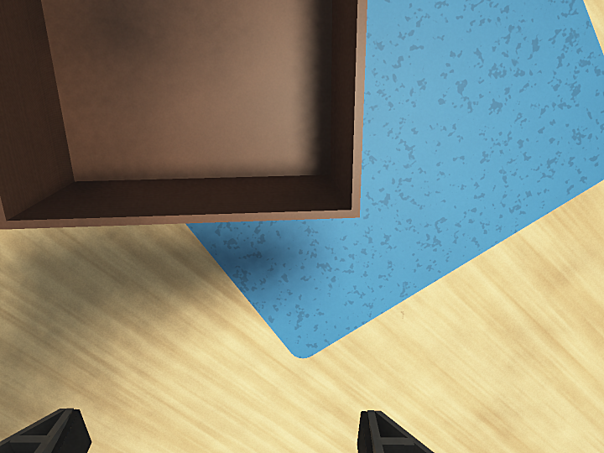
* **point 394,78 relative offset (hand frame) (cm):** 6.6 right, 5.7 up and 15.0 forward
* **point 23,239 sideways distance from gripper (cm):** 12.6 left
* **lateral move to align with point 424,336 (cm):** 9.6 right
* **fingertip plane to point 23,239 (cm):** 12.3
